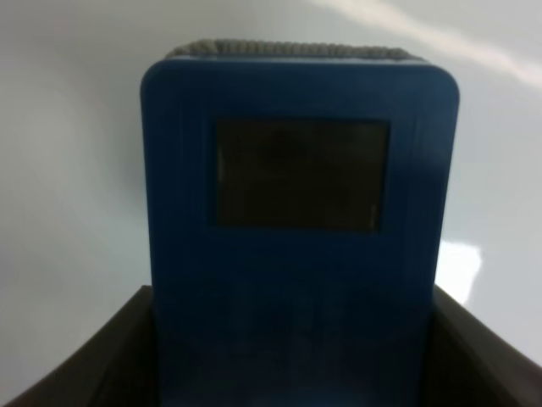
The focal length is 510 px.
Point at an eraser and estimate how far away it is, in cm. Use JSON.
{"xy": [301, 238], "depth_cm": 9.2}
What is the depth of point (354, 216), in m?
0.091
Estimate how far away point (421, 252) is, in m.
0.093
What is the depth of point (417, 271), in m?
0.095
